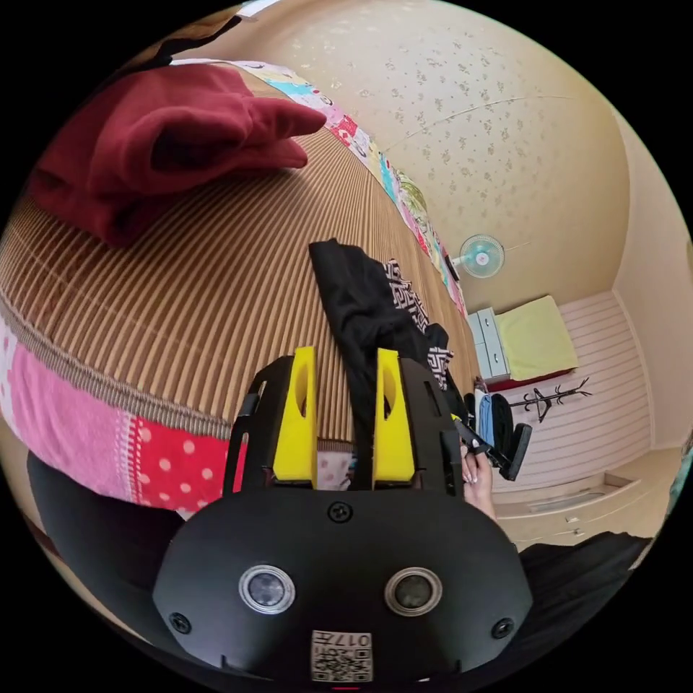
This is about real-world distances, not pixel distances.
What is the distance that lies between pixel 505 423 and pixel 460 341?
1.812 feet

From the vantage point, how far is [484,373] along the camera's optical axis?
7.768 feet

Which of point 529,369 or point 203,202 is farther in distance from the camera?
point 529,369

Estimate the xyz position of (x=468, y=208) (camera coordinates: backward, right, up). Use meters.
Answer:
(-1.442, 1.135, 1.393)

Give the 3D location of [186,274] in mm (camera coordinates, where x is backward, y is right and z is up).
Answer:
(-139, -145, 71)

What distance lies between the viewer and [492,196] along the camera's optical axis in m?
1.26

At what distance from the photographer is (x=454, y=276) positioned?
1.77 metres

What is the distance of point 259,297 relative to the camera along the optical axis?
19.3 cm

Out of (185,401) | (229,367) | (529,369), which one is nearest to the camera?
(185,401)

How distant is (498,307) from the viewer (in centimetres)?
259.9

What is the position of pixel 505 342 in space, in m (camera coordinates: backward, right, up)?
(-2.430, 2.266, 0.175)

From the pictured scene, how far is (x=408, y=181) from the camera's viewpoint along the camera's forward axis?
3.976 ft

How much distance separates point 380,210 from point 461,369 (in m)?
0.84

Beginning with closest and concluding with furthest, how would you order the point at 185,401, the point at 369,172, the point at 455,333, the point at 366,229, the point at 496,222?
the point at 185,401
the point at 366,229
the point at 369,172
the point at 455,333
the point at 496,222

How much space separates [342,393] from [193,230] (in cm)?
25.2

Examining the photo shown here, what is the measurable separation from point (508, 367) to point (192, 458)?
3.07m

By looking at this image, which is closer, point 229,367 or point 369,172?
point 229,367

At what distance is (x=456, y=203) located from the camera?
1433mm

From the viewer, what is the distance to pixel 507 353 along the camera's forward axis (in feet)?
7.79

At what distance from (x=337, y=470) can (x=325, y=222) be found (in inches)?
15.37

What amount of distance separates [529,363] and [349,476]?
3.13m

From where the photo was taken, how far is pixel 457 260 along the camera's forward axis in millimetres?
1802

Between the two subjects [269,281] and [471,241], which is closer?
[269,281]
